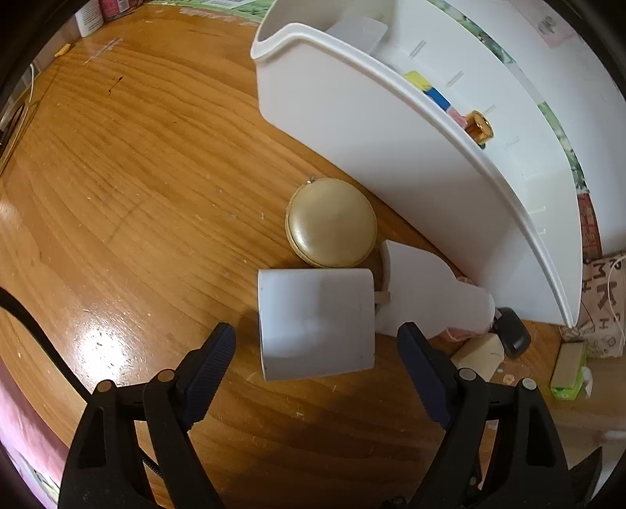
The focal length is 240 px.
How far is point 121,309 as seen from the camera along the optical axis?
106 millimetres

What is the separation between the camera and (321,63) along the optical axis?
7.6 centimetres

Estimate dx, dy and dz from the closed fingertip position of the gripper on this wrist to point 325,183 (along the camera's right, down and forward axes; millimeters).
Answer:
(7, -79, 0)

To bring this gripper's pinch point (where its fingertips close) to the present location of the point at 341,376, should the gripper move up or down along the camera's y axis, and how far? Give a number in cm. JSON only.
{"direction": "down", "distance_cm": 3.6}

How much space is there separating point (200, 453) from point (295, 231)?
15.5cm

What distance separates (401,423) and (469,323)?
0.092 meters

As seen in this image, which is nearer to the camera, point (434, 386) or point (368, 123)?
point (434, 386)

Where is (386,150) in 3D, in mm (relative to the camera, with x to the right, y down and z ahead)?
(37, -56, 109)

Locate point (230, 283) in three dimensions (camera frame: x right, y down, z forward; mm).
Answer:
(-46, 12, 126)

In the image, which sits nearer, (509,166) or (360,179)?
(360,179)

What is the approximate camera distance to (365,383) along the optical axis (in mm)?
140

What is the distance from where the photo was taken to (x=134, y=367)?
103 millimetres

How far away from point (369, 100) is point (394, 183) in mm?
56

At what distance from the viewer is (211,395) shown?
78 millimetres

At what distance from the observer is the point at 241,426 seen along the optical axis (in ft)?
0.381

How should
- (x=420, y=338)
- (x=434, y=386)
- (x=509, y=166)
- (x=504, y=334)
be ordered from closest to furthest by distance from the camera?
1. (x=434, y=386)
2. (x=420, y=338)
3. (x=504, y=334)
4. (x=509, y=166)

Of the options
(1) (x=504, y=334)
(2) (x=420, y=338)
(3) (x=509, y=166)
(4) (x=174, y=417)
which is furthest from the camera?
(3) (x=509, y=166)

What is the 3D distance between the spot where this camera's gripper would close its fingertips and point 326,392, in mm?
47

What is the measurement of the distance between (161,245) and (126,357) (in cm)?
7.2

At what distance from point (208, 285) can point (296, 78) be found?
11.7 cm

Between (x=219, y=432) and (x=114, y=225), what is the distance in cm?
14.3

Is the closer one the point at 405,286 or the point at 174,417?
the point at 174,417

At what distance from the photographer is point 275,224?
0.451ft

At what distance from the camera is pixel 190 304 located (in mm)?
119

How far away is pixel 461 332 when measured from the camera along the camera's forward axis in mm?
124

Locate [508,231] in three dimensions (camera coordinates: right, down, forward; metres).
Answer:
(0.104, -0.016, 0.097)

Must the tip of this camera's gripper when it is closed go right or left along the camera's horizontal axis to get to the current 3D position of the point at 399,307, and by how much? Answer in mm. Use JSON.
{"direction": "right", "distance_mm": 48}
